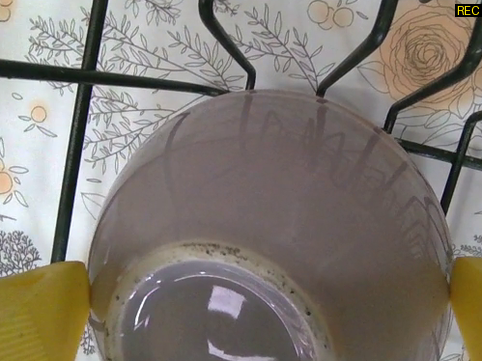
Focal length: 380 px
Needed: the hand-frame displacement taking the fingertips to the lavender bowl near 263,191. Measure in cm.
left 0.2 cm, then up 2.8 cm, then back 0.4 cm
